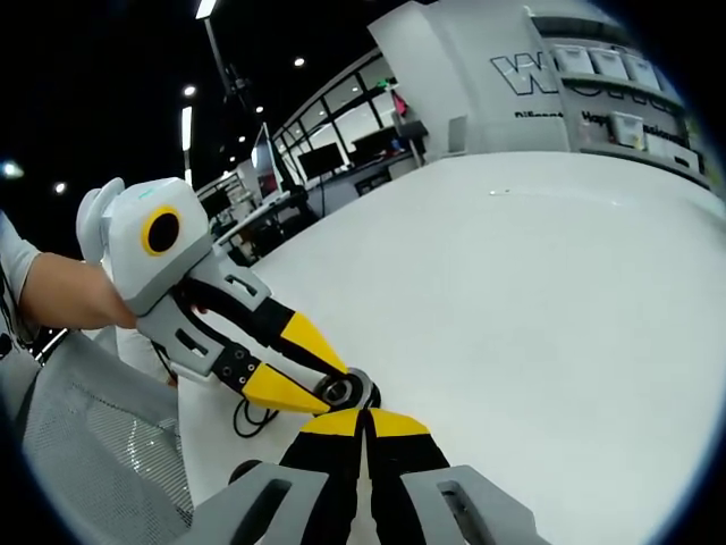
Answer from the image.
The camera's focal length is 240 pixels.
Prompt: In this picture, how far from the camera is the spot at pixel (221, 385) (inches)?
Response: roughly 8.2 inches

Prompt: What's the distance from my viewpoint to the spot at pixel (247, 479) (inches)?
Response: roughly 1.7 inches

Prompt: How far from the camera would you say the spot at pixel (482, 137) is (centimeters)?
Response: roughly 153.5 centimeters

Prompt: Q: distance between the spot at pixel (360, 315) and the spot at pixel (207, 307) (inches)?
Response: roughly 5.3 inches

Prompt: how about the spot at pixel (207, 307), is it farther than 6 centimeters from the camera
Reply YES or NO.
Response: YES

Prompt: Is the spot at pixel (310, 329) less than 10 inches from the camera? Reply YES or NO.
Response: YES

